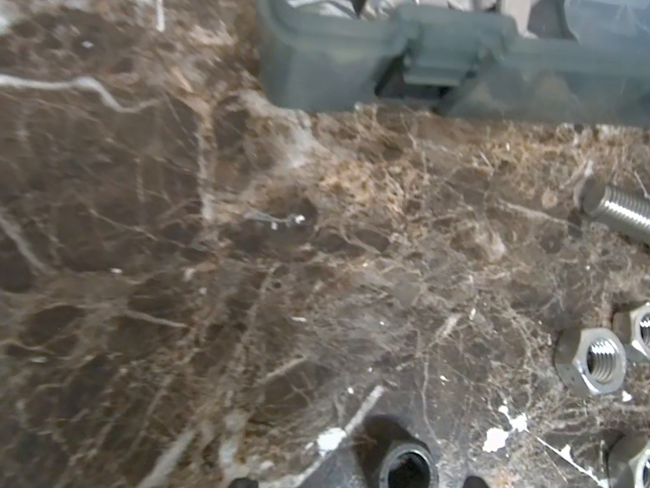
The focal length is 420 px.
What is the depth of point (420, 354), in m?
0.153
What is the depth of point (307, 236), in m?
0.147
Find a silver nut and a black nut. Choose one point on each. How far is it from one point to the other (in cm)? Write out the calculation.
Silver nut: at (580, 347), depth ≈ 16.1 cm
Black nut: at (400, 467), depth ≈ 14.1 cm
Difference across the image ≈ 7.8 cm
Depth difference = 16.1 - 14.1 = 2.0 cm
Straight-line distance = √(difference across the image² + depth difference²) = √(7.8² + 2.0²) = 8.1 cm
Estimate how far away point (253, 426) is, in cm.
13.2
